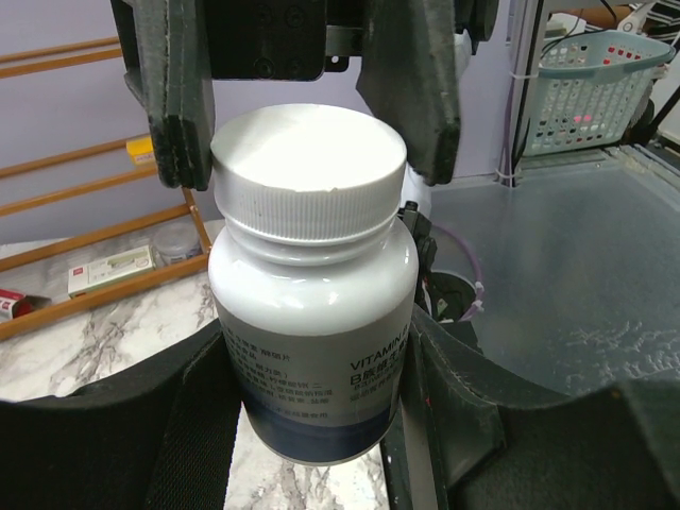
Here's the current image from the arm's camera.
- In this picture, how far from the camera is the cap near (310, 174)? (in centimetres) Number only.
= 7.3
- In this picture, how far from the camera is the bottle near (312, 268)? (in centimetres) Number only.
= 8.2
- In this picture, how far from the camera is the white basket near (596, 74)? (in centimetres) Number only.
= 70.6
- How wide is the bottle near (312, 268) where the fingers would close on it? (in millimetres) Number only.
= 45
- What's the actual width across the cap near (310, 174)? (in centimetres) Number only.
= 3.5
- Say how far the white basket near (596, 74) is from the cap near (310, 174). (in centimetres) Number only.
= 82.8
